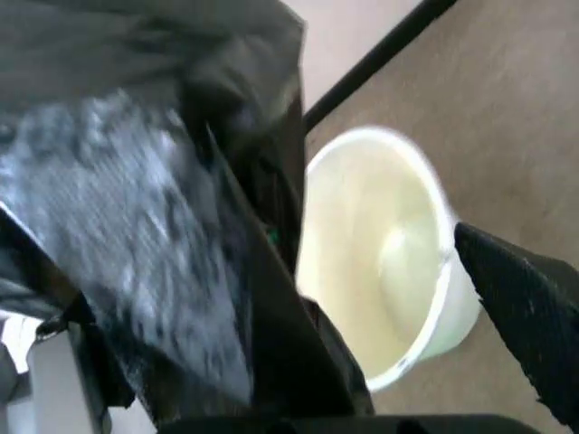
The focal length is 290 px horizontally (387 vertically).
farther object (point <440, 171> | point <489, 332>): point <440, 171>
depth to point <371, 313>: 55.8 cm
point <394, 94> to point <339, 22> straight line: 18.2 cm
point <440, 171> to point <489, 332> straight line: 24.0 cm
range to point <417, 202>: 49.9 cm
true distance point <371, 313> to point <417, 202>: 17.9 cm
depth reading for point <429, 44>: 64.1 cm
